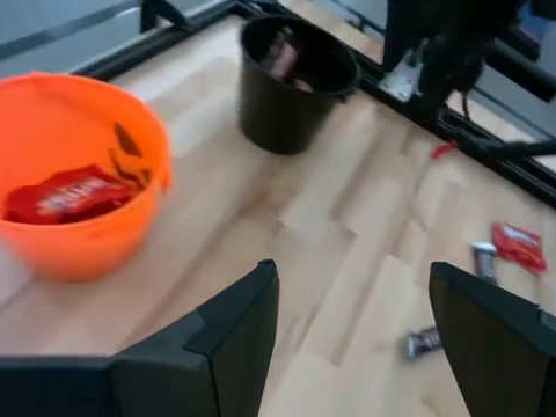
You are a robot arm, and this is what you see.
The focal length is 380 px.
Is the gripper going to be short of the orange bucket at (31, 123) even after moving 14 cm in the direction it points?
yes
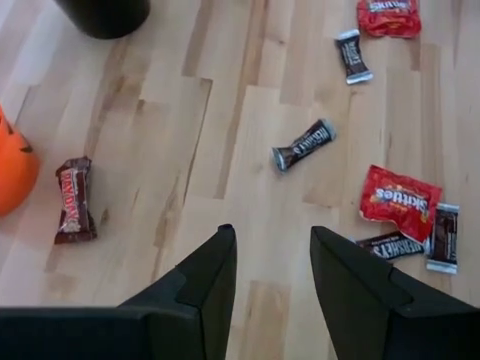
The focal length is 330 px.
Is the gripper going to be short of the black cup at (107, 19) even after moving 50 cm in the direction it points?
no
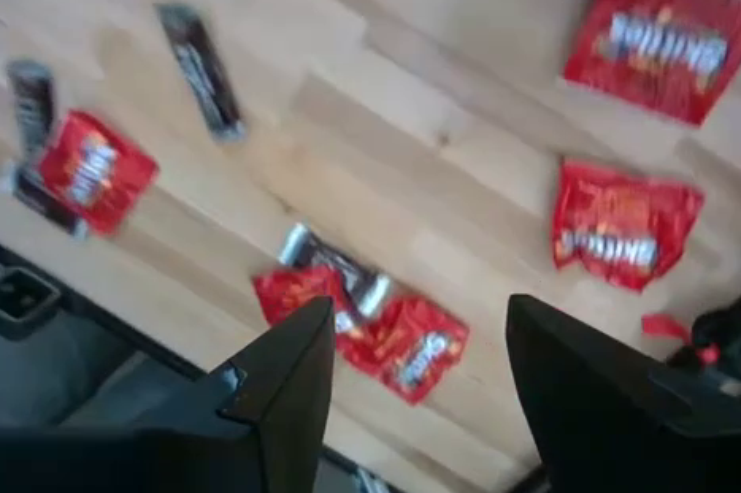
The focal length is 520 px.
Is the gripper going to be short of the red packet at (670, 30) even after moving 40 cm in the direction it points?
no
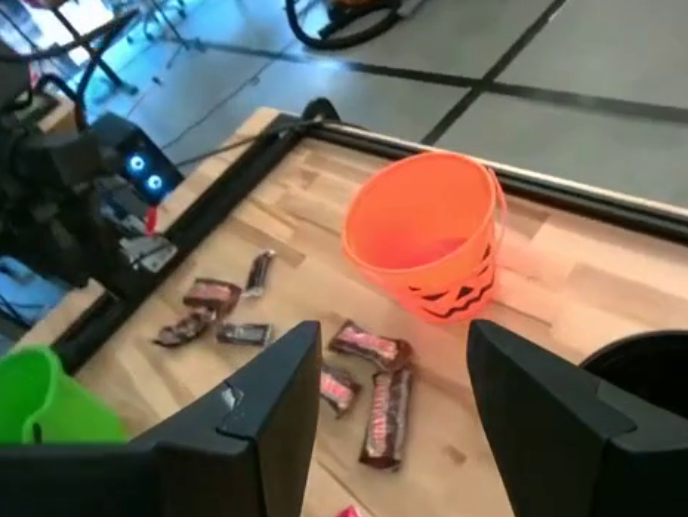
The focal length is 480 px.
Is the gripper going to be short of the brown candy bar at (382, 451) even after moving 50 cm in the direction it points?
no
